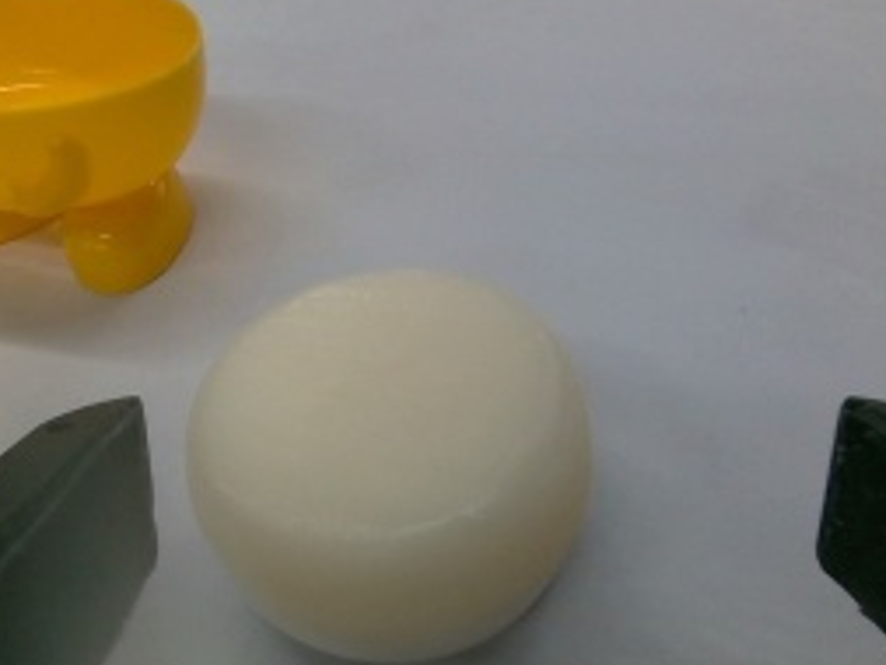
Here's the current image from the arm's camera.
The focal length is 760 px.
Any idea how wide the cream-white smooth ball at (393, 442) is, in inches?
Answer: I'd say 2.4 inches.
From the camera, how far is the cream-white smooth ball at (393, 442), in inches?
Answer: Depth: 4.4 inches.
